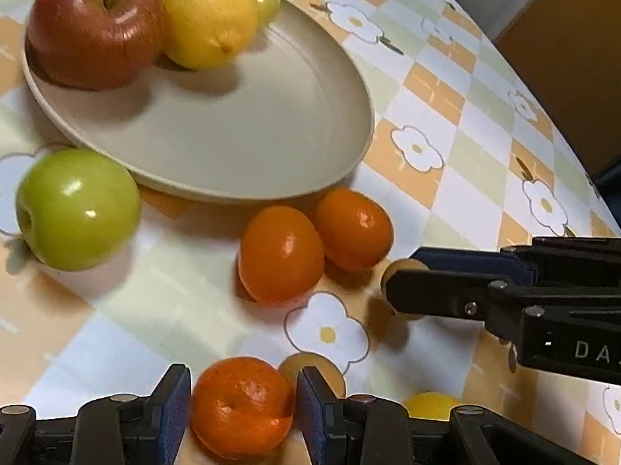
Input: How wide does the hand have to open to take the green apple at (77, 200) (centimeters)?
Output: 4.5 cm
